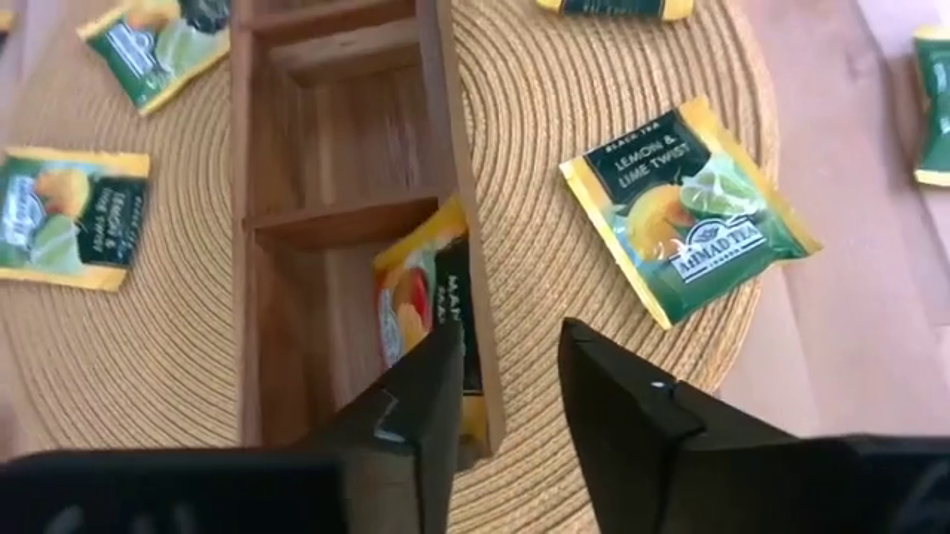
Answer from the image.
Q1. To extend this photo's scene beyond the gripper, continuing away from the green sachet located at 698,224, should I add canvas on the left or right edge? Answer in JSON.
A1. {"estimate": "left"}

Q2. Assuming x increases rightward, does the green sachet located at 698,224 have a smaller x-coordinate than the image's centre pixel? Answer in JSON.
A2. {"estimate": "no"}

